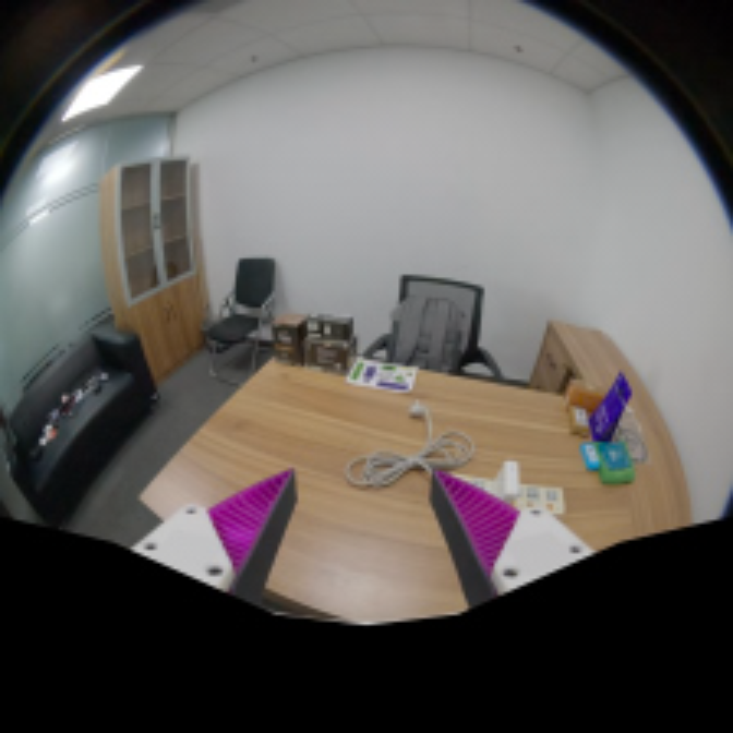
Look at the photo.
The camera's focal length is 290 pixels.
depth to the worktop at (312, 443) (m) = 0.629
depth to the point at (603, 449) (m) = 0.538
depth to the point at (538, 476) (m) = 0.537
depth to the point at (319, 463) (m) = 0.584
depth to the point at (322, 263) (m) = 1.891
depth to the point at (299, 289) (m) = 2.045
